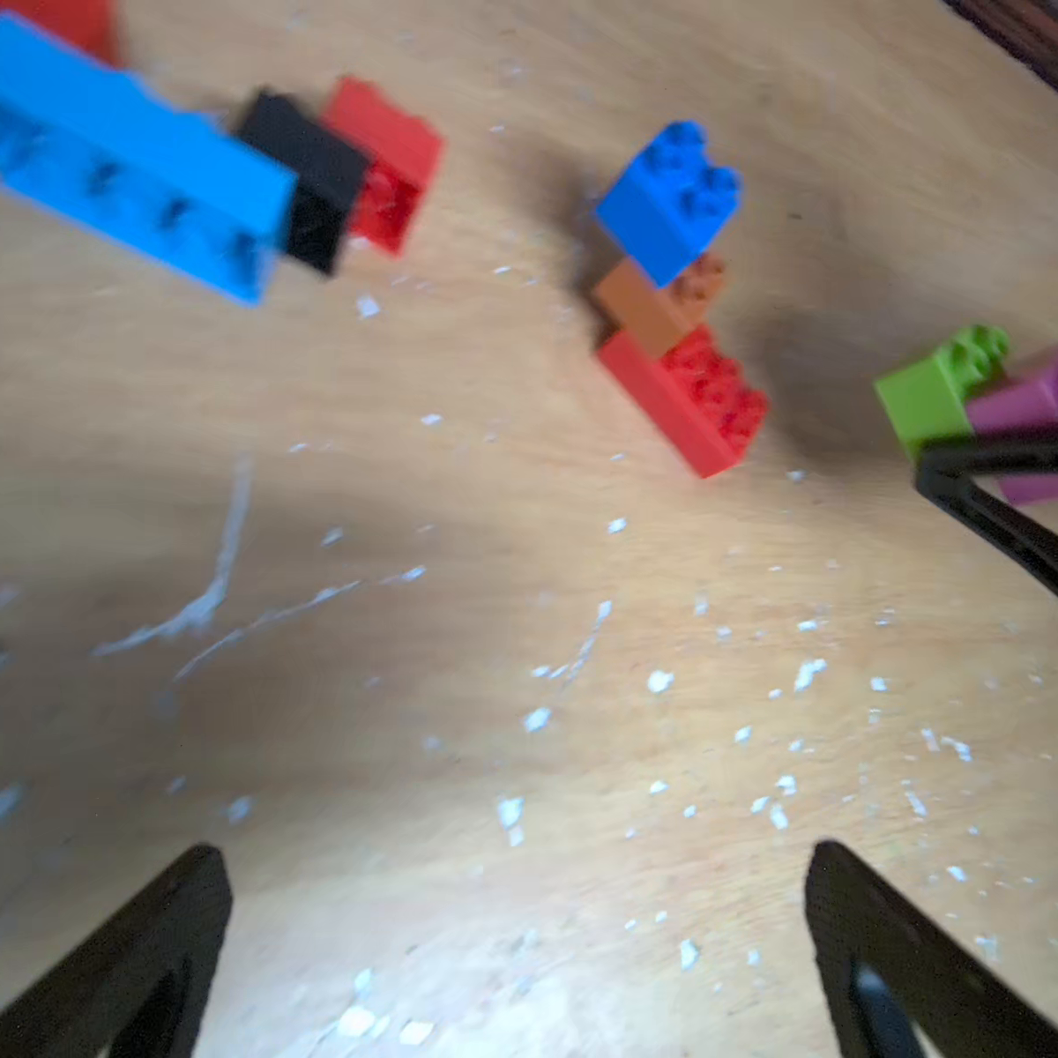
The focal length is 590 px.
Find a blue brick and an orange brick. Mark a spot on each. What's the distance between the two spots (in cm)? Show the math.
Blue brick: pixel (133, 167), depth ≈ 13.5 cm
Orange brick: pixel (656, 314), depth ≈ 19.8 cm
Gap in the image plane ≈ 13.6 cm
Depth gap = 19.8 - 13.5 = 6.3 cm
Total distance = √(gap in the image plane² + depth gap²) = √(13.6² + 6.3²) = 15.0 cm
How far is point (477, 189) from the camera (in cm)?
21.9
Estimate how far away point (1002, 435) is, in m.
0.16
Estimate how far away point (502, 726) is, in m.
0.18
